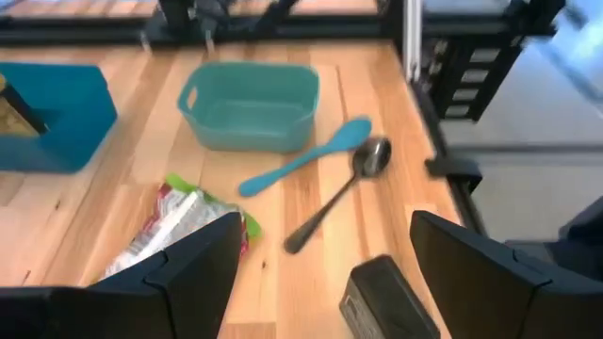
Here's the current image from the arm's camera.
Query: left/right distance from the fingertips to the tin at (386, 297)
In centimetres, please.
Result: Roughly 4.0 cm to the right.
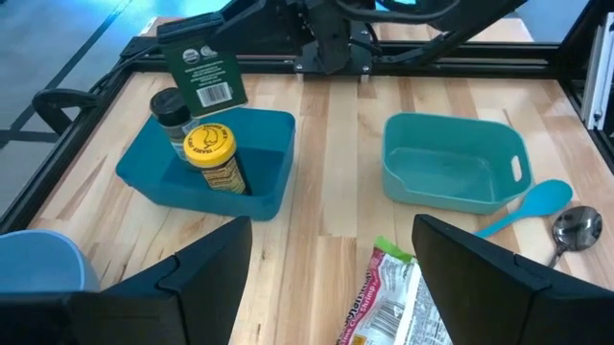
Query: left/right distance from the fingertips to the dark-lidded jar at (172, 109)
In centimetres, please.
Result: Roughly 16.0 cm to the left.
